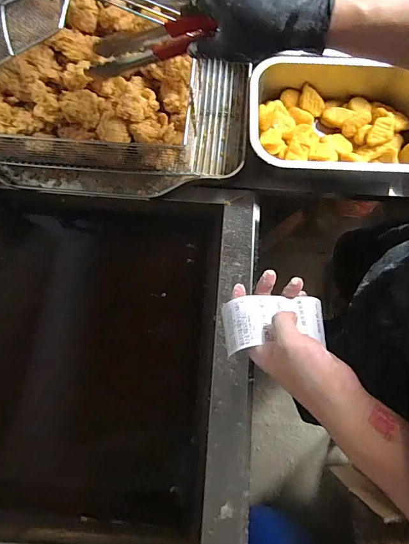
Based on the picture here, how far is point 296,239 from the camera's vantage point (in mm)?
1237

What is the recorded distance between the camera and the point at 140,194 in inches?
23.96

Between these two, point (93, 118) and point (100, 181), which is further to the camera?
point (100, 181)

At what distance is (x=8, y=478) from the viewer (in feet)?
2.274

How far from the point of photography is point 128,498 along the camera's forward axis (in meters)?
0.762

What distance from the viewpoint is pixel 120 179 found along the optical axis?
2.033ft

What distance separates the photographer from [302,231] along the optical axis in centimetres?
121.4

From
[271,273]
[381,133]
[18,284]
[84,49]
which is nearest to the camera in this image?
[271,273]

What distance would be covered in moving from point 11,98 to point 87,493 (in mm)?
694

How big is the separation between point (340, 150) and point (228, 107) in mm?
217

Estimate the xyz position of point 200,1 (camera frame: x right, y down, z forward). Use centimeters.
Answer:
(-0.5, -28.0, 33.1)

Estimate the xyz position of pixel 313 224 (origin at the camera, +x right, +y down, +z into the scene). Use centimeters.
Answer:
(37.5, -17.5, 120.1)

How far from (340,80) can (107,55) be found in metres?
0.411

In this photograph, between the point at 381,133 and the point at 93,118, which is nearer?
the point at 93,118

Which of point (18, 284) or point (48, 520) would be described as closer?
point (48, 520)

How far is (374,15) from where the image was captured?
28.1cm

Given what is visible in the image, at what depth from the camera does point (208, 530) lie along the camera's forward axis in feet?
1.781

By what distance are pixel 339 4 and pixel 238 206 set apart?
356mm

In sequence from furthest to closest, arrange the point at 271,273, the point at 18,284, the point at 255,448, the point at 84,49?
the point at 255,448 > the point at 18,284 > the point at 84,49 > the point at 271,273

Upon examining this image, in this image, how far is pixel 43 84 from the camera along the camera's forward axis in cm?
51.7

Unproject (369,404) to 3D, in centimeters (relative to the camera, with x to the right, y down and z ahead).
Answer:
(15.0, 11.5, 34.2)

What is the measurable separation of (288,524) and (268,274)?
1.066m

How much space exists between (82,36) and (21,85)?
0.120 m
